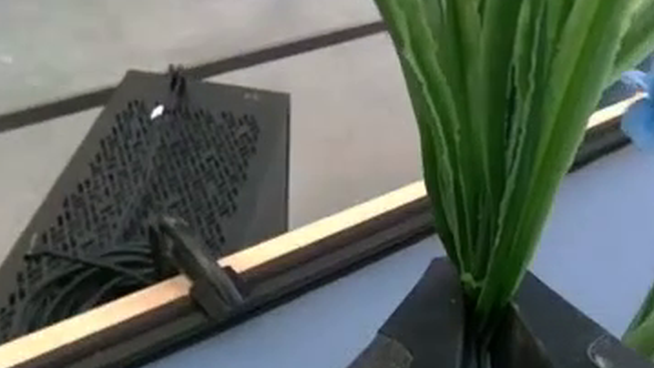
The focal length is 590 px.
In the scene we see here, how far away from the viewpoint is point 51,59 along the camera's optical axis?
187.0cm

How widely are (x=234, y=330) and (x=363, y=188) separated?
49.35 inches

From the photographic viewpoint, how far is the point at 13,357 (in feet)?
0.984

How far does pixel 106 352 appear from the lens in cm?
30.6

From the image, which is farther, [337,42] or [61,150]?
[337,42]

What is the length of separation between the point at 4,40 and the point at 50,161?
1.861 ft

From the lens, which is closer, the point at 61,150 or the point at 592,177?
the point at 592,177

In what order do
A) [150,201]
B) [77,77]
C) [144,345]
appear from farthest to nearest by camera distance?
[77,77]
[150,201]
[144,345]

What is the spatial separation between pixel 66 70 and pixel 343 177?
0.881 metres

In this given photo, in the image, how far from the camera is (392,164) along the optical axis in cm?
164.7

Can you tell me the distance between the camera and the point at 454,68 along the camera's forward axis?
84 millimetres

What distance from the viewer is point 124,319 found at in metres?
0.314

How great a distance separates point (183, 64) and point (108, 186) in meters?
1.218

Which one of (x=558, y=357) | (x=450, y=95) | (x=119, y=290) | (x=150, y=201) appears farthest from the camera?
(x=150, y=201)

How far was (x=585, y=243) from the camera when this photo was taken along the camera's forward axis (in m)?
0.391

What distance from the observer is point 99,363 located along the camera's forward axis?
0.991 feet

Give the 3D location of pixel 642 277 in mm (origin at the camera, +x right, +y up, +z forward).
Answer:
(213, -64, 371)

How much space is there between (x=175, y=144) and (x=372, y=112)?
1.056 metres

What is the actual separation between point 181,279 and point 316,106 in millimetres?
1495

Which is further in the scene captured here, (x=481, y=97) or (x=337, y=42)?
(x=337, y=42)

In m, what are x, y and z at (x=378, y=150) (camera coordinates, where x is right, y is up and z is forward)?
(0.150, 0.096, 1.680)

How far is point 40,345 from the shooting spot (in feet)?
1.003

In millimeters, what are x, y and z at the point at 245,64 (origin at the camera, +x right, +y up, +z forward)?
(-247, 375, 1920)
